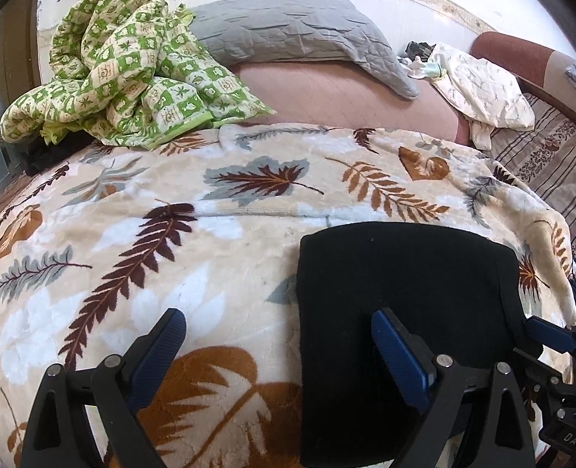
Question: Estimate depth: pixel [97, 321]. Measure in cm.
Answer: 13.5 centimeters

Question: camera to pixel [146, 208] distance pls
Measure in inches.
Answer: 9.3 inches

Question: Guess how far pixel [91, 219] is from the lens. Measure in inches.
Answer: 8.2 inches

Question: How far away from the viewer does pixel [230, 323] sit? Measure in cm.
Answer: 15.8 centimeters

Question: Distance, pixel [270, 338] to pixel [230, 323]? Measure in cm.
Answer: 3.1 centimeters

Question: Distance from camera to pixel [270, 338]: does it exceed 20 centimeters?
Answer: Nope

